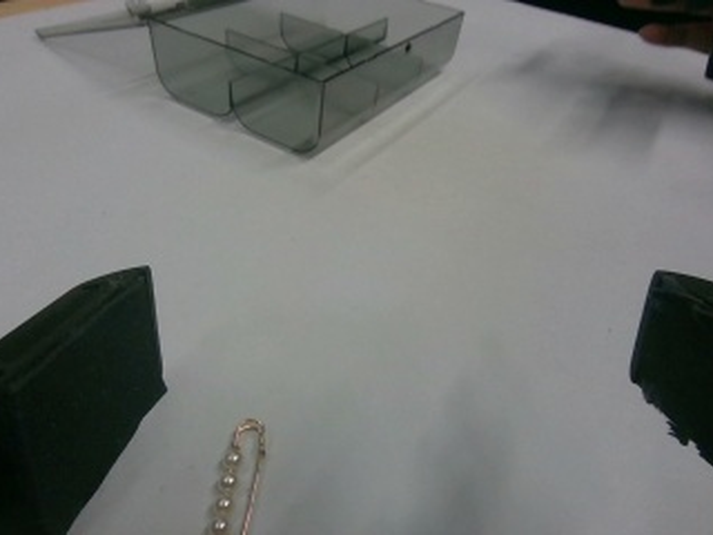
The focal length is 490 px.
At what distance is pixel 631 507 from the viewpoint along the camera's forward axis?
0.487 feet

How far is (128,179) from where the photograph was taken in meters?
0.235

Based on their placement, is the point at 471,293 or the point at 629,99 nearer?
the point at 471,293

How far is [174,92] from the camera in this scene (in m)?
0.296

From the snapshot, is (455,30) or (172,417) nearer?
(172,417)

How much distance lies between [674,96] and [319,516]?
44.2 cm

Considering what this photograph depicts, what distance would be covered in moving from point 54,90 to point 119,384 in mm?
289

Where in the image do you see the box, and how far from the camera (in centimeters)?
(308, 56), 34.1 centimeters

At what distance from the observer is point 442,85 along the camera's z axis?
14.34 inches

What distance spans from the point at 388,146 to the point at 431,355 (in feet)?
0.495

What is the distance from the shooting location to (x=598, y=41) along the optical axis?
1.626 feet

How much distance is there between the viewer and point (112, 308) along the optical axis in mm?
75

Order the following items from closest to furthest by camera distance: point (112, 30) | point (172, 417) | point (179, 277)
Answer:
1. point (172, 417)
2. point (179, 277)
3. point (112, 30)

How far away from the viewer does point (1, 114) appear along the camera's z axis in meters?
0.264

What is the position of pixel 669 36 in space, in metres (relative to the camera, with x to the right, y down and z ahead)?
(0.249, -0.183, 0.384)

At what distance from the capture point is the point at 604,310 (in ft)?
0.690

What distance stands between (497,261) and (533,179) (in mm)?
84

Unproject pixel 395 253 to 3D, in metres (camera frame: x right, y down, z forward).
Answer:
(0.018, -0.007, 0.220)
